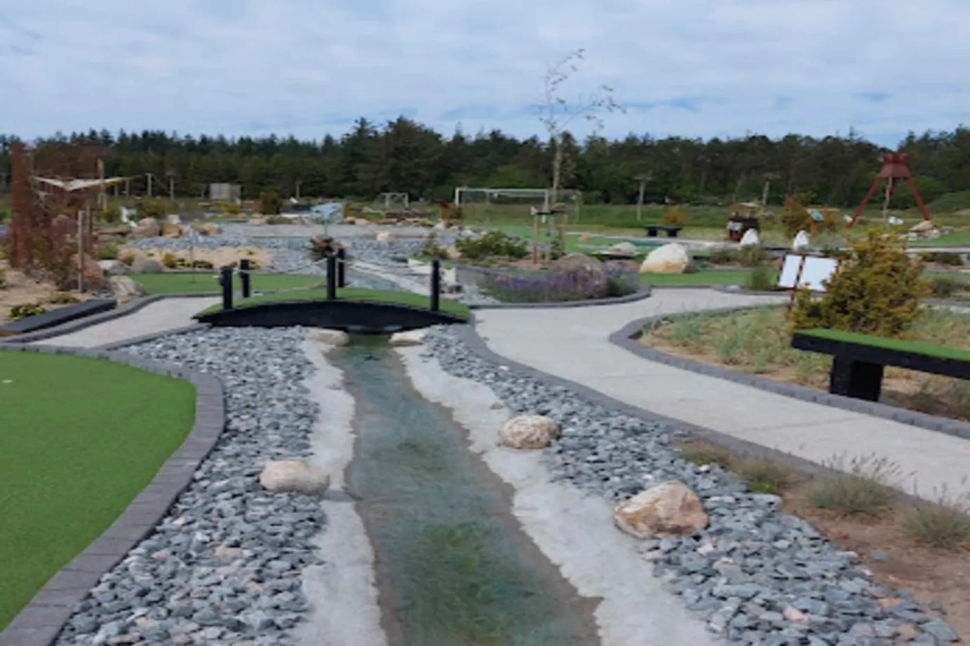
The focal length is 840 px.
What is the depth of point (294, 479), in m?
4.453
